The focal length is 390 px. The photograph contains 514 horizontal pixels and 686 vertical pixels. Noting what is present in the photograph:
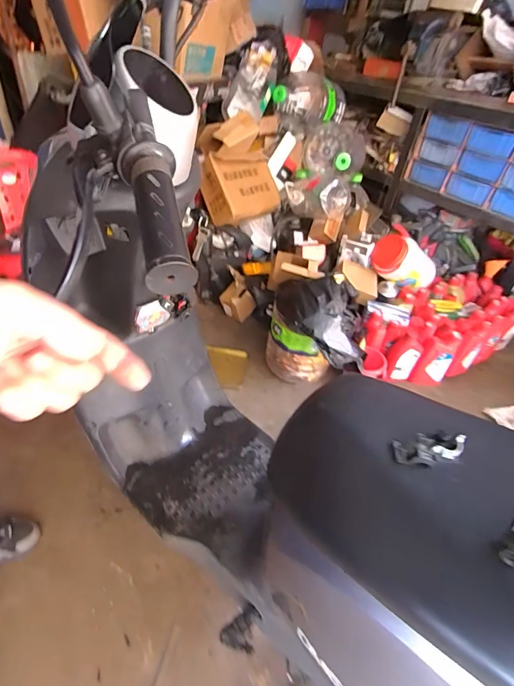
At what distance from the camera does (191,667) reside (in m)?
0.84

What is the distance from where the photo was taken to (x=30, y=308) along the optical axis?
225mm

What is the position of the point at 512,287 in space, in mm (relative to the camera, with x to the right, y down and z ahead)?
(1281, -270, 2154)

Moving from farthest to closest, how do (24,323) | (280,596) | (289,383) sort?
(289,383) > (280,596) > (24,323)

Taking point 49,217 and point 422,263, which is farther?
point 422,263

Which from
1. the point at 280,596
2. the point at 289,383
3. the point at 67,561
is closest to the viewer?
the point at 280,596

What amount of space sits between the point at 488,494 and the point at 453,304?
5.289 feet

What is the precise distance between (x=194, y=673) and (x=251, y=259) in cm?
167.8

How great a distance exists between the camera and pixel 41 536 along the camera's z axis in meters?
1.00

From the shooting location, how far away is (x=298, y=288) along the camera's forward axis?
1431 millimetres

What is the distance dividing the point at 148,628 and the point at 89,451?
533 millimetres

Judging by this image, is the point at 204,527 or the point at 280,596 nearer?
the point at 280,596

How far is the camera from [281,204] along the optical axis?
2.03 metres

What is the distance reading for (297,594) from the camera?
60.3 centimetres

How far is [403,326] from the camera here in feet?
5.43

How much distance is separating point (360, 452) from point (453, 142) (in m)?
2.15

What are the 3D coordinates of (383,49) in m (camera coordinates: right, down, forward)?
(0.687, -1.643, 2.347)

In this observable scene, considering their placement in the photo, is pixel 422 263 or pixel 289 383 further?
pixel 422 263

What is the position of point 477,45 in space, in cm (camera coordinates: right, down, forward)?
(101.7, -139.0, 201.8)

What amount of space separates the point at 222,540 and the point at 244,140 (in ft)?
5.15

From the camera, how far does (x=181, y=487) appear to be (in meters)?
0.87

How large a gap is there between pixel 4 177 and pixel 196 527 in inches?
69.66

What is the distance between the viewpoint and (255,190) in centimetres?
189.1
